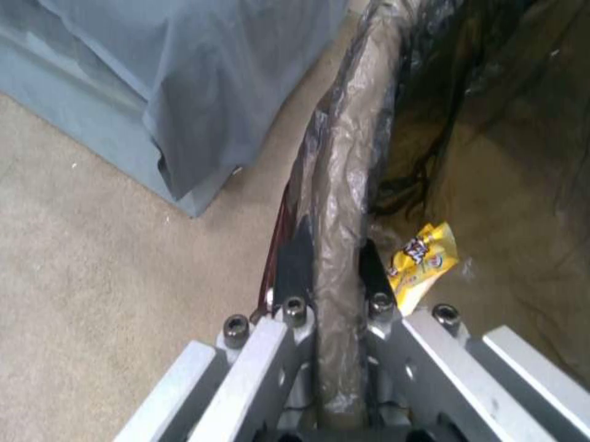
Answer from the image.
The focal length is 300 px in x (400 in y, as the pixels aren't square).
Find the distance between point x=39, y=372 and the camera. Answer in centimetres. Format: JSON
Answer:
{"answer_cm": 39.9}
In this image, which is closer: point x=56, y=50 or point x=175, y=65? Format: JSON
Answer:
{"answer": "point x=175, y=65"}
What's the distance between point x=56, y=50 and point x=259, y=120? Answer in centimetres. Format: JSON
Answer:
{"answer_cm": 27.4}
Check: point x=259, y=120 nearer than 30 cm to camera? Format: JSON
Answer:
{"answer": false}
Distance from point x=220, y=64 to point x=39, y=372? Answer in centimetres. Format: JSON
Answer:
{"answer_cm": 39.1}
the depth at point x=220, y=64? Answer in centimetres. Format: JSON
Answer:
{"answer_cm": 35.5}
